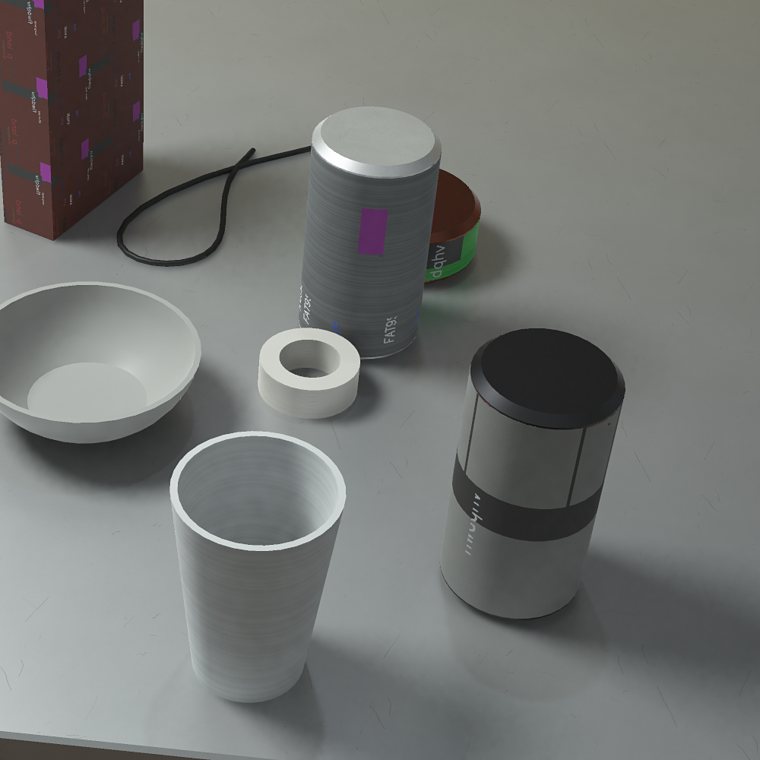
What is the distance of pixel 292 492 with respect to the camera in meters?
0.685

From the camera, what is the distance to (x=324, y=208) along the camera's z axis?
32.65 inches

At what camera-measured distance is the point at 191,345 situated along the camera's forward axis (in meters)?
0.826

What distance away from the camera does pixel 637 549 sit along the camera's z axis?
0.787 m

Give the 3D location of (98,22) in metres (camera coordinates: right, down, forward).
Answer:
(-0.155, -0.197, 0.903)

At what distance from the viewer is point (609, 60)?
118.1cm

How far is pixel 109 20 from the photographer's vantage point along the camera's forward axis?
0.913 metres

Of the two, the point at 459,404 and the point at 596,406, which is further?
the point at 459,404

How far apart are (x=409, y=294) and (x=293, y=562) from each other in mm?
262

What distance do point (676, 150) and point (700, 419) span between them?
281mm

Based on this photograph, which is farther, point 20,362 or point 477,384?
point 20,362

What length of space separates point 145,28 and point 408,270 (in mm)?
402

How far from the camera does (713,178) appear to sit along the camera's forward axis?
1.065 meters

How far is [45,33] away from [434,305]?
258 millimetres

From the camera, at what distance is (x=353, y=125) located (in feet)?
2.736

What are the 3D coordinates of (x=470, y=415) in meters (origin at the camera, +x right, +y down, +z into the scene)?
(0.038, 0.015, 0.693)

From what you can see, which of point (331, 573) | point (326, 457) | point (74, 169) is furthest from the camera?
point (74, 169)

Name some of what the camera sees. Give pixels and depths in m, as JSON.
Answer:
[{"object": "can", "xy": [529, 471], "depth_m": 0.683}, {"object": "bowl", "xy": [93, 360], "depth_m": 0.854}]
